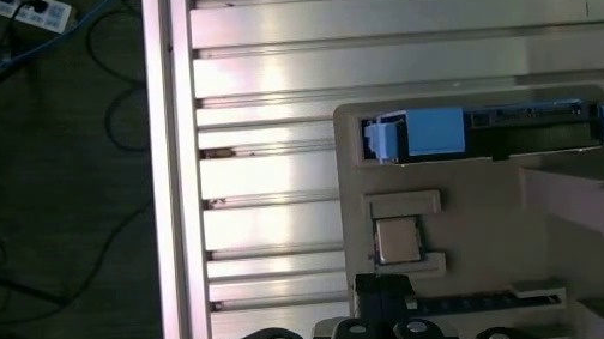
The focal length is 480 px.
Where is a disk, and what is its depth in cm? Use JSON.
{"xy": [484, 133], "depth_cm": 22.4}
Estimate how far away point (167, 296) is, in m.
0.37
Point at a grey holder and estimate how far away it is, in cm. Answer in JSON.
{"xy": [494, 228], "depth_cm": 37.0}
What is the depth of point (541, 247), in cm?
37.2
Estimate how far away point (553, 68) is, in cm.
38.5
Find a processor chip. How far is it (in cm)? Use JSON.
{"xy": [394, 240], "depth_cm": 35.9}
